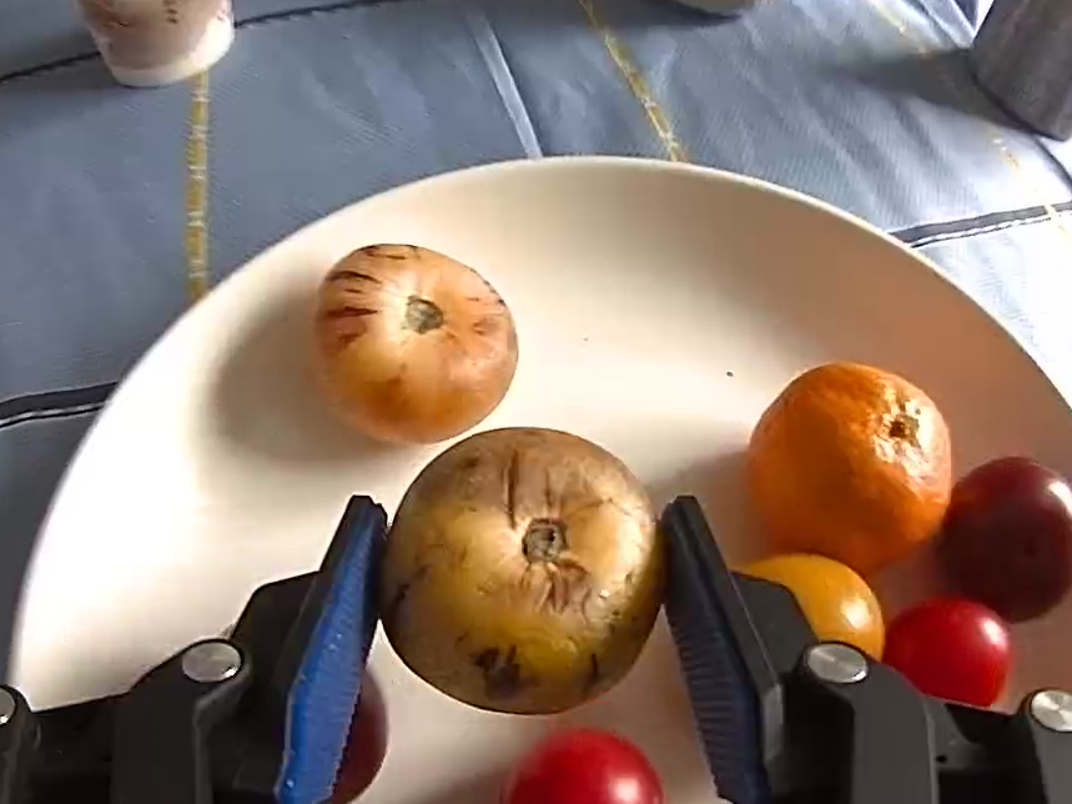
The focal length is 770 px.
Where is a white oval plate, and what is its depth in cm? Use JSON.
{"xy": [667, 297], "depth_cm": 19.8}
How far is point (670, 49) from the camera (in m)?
0.28
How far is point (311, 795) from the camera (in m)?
0.07
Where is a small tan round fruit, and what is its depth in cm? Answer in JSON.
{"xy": [521, 578], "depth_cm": 10.0}
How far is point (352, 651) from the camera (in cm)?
9.4
